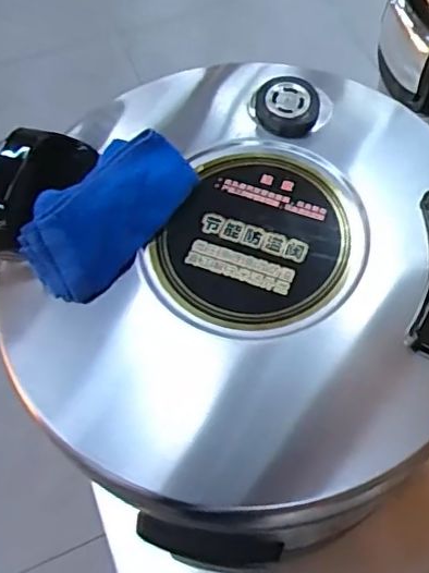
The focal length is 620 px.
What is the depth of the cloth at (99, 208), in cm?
50.7
